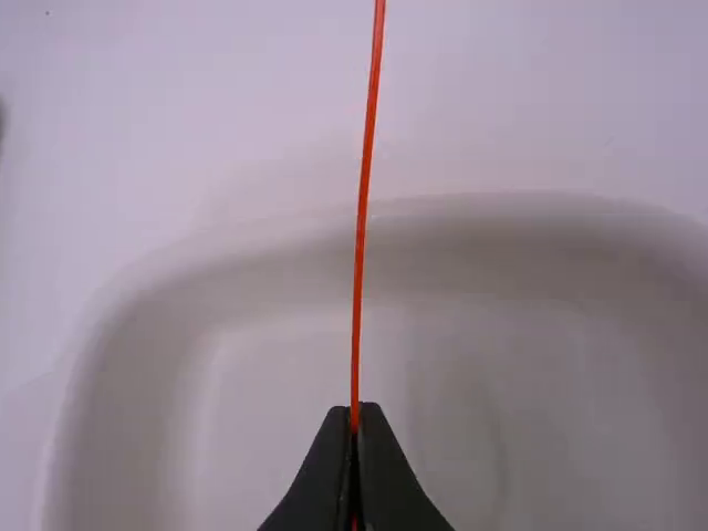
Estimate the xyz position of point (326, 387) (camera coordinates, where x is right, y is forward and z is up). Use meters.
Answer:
(-0.010, 0.151, -0.041)

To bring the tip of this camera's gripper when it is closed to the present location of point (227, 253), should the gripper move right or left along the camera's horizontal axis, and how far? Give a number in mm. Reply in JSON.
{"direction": "left", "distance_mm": 40}

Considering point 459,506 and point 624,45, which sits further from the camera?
point 624,45

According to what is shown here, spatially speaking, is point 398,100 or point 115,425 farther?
point 398,100

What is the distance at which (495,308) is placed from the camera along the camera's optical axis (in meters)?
0.14

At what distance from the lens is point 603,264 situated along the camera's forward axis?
4.53 inches

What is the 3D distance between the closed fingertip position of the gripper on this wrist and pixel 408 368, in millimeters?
53

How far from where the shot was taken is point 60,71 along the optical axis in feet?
0.81

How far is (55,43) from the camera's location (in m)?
0.26

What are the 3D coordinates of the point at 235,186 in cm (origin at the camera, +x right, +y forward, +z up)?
(-5.2, 18.9, 3.7)

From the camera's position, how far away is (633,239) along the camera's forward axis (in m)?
0.11

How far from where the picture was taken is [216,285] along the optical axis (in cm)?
14.3

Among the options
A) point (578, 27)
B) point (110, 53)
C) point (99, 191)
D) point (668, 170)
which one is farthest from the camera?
point (110, 53)

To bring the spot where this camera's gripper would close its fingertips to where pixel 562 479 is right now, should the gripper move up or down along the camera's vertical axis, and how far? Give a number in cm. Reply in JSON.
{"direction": "down", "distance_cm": 2.5}

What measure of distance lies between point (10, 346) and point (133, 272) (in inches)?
2.90

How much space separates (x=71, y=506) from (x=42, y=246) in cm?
13.8

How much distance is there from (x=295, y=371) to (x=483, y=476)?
71 mm

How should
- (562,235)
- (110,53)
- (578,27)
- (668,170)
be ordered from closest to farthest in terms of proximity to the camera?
(562,235), (668,170), (578,27), (110,53)

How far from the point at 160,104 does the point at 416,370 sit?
18.0 cm

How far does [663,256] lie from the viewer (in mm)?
102

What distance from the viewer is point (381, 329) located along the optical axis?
151 millimetres

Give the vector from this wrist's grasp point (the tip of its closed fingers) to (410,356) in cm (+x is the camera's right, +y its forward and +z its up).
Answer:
(1.8, 5.1, 0.6)

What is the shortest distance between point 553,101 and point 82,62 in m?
0.25

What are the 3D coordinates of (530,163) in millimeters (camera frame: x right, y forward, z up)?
(62, 153, 38)

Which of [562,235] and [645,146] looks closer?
[562,235]

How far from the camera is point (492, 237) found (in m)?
0.12

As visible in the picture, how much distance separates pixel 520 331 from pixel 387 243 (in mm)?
51
